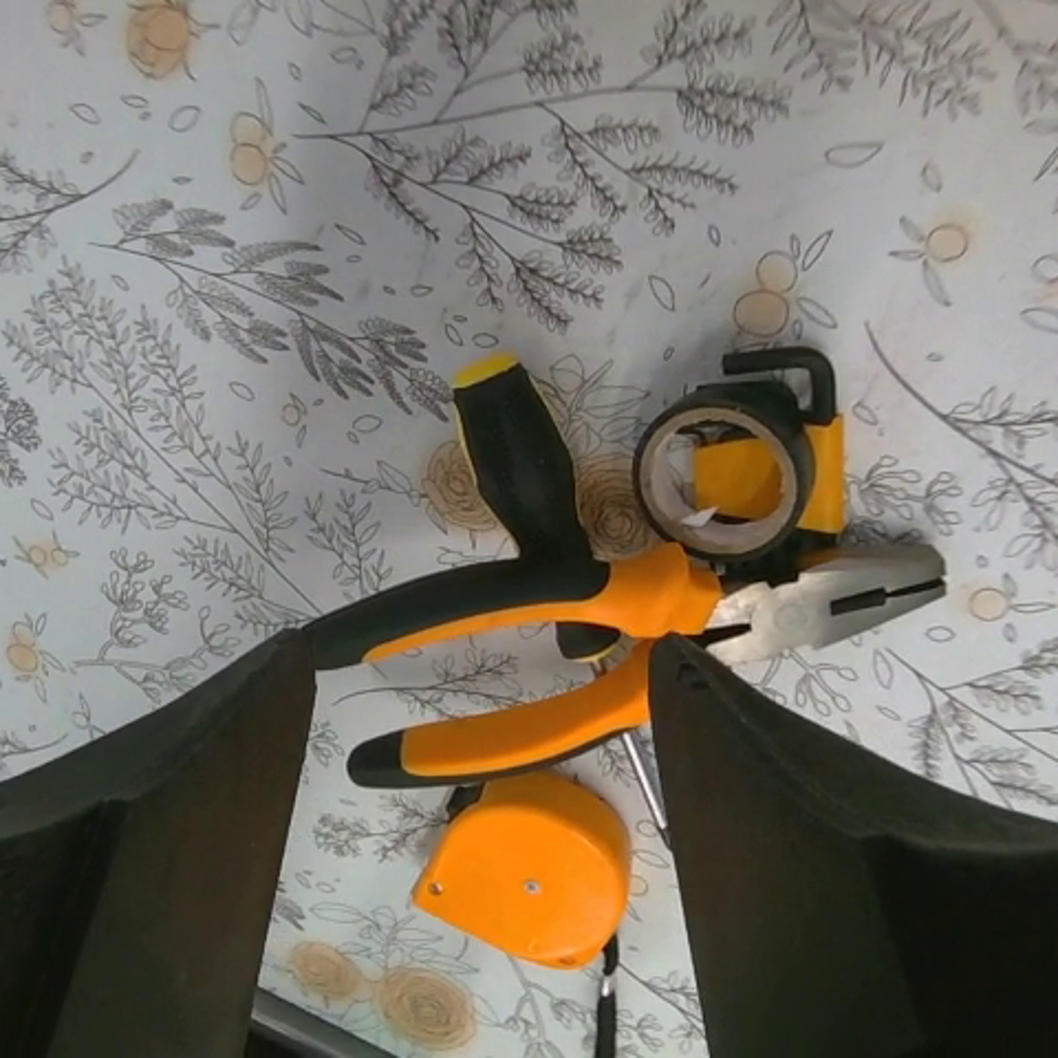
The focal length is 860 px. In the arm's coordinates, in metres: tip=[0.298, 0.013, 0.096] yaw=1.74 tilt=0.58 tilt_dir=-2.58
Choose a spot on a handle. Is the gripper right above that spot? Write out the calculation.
Handle: pixel (530, 737)
Going straight down, the gripper lands at: (549, 526)
Gap right in the image ≈ -0.003 m
Gap up in the image ≈ -0.058 m
Image right, in the arm's axes = (cos(yaw), sin(yaw)) = (cos(1.74), sin(1.74)) = (-0.168, 0.986)
Image up, in the arm's axes = (-sin(yaw), cos(yaw)) = (-0.986, -0.168)
Move = gap right · image right + gap up · image up = -0.003 · (-0.168, 0.986) + (-0.058) · (-0.986, -0.168) = (0.058, 0.007) m
New position = tip + move = (0.298, 0.013) + (0.058, 0.007) = (0.356, 0.020) m
Length of the move = √(0.058² + 0.007²) = 0.058 m
Lined up (within 0.02 m)? 0.058 ≥ 0.02, so no
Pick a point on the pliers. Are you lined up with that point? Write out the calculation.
Pliers: pixel (649, 596)
Going straight down, the gripper lands at: (549, 526)
Gap right in the image ≈ 0.026 m
Gap up in the image ≈ -0.013 m
Image right, in the arm's axes = (cos(yaw), sin(yaw)) = (cos(1.74), sin(1.74)) = (-0.168, 0.986)
Image up, in the arm's axes = (-sin(yaw), cos(yaw)) = (-0.986, -0.168)
Move = gap right · image right + gap up · image up = 0.026 · (-0.168, 0.986) + (-0.013) · (-0.986, -0.168) = (0.008, 0.028) m
New position = tip + move = (0.298, 0.013) + (0.008, 0.028) = (0.306, 0.041) m
Length of the move = √(0.008² + 0.028²) = 0.029 m
Lined up (within 0.02 m)? 0.029 ≥ 0.02, so no
